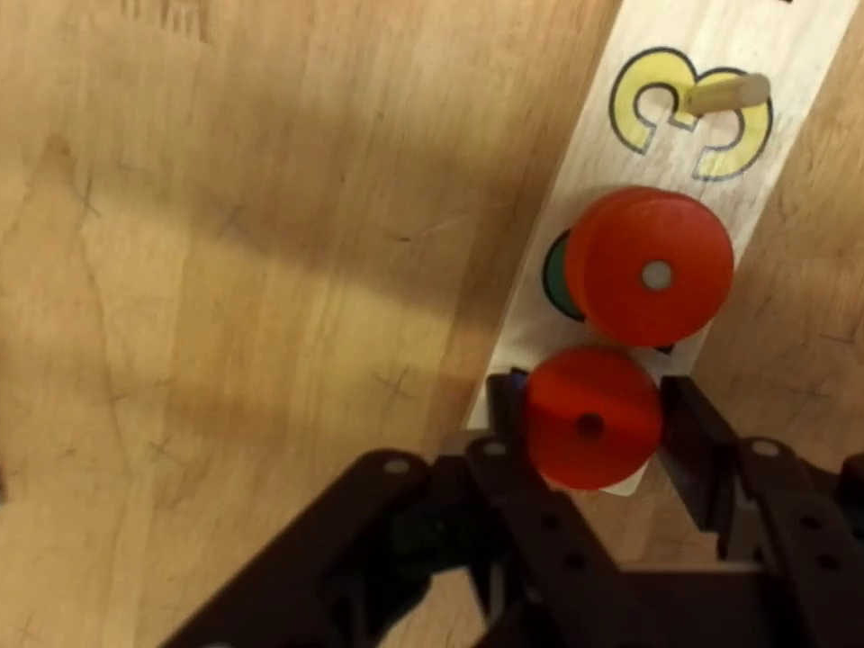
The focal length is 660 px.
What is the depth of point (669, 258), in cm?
15.0
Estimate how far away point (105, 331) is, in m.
0.187
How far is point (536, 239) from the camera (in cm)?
17.7
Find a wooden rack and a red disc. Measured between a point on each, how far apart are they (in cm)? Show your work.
Wooden rack: at (596, 170), depth ≈ 16.9 cm
Red disc: at (617, 422), depth ≈ 16.1 cm
Gap across the image ≈ 6.3 cm
Depth gap = 16.9 - 16.1 = 0.8 cm
Straight-line distance = √(gap across the image² + depth gap²) = √(6.3² + 0.8²) = 6.4 cm
